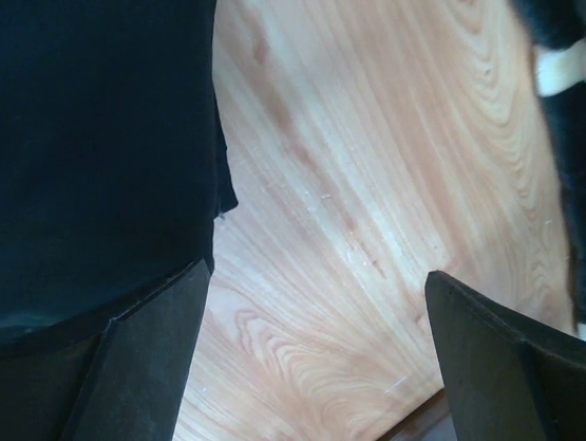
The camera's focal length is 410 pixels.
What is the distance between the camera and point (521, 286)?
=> Approx. 35.5 cm.
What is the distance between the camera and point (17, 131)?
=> Approx. 12.3 cm.
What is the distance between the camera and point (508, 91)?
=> Approx. 25.4 cm.
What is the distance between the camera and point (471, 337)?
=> Approx. 10.1 cm.
